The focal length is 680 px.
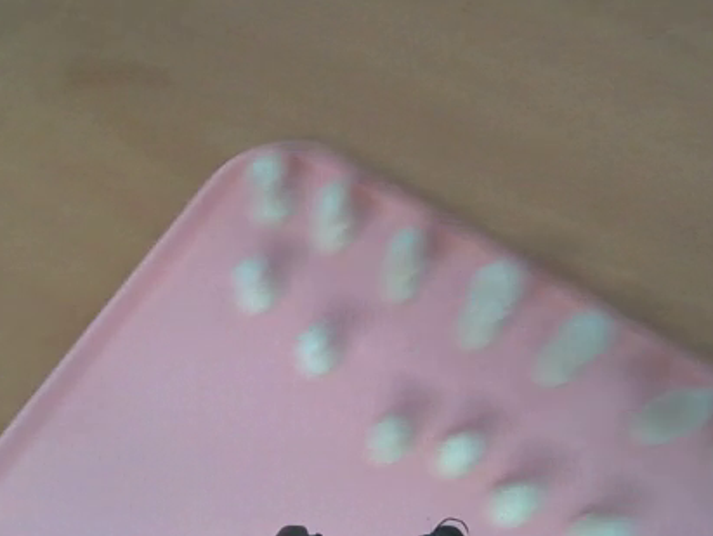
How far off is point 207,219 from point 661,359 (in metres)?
0.190

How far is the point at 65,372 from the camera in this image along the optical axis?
0.252m

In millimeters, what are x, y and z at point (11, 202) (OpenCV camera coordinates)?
(-148, -28, 296)

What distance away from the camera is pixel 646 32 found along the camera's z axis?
334 millimetres

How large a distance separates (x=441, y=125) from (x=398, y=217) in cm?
5.5

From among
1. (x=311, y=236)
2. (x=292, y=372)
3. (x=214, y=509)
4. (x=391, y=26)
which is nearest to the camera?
(x=214, y=509)

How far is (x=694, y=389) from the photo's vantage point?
254 mm

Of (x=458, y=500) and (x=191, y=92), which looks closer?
(x=458, y=500)

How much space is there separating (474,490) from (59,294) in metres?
0.182

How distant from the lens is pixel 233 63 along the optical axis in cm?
32.6

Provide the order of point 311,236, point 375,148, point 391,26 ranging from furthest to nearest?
point 391,26 → point 375,148 → point 311,236

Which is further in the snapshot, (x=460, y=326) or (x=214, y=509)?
(x=460, y=326)

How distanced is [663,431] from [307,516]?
13.7 centimetres

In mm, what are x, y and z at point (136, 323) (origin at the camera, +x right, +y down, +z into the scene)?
(-87, 22, 269)

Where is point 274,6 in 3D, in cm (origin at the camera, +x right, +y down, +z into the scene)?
(-3.9, -12.6, 34.0)

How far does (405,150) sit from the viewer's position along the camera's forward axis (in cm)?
30.6

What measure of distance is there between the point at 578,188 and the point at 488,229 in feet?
0.150

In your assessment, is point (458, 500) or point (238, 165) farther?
point (238, 165)

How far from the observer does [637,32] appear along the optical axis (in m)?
0.334

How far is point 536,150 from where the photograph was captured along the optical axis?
306 mm

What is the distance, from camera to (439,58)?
32.7cm

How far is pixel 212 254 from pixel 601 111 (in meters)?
0.186

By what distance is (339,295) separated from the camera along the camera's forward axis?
0.274 metres
